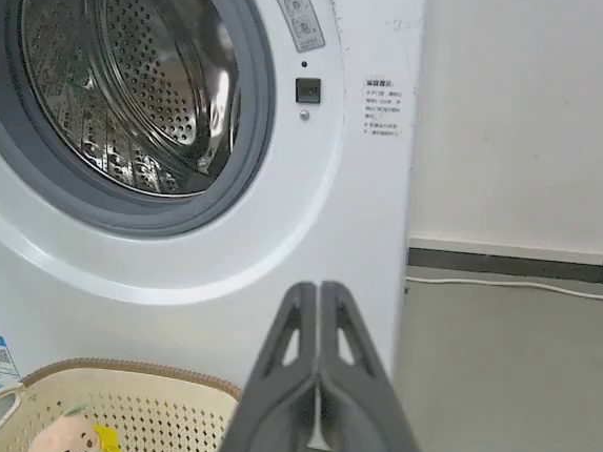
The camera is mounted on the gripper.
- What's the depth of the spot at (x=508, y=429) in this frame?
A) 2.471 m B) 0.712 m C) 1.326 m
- B
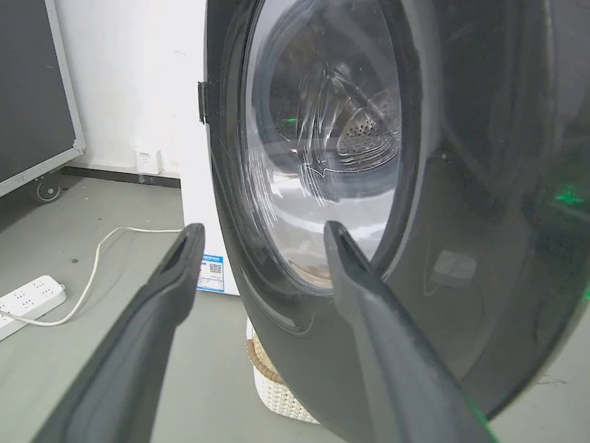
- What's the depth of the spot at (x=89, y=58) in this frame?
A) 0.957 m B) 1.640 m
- A
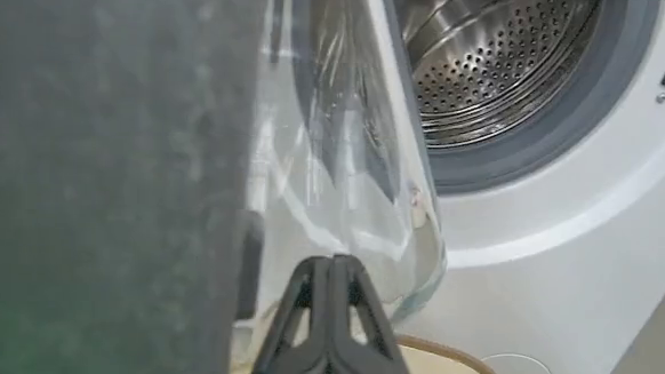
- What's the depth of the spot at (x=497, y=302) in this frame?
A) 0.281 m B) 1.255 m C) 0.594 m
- C
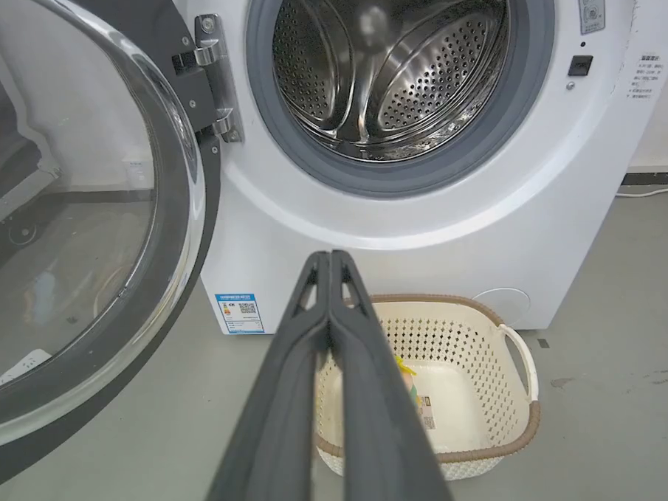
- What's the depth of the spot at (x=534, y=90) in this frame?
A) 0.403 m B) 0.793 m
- A
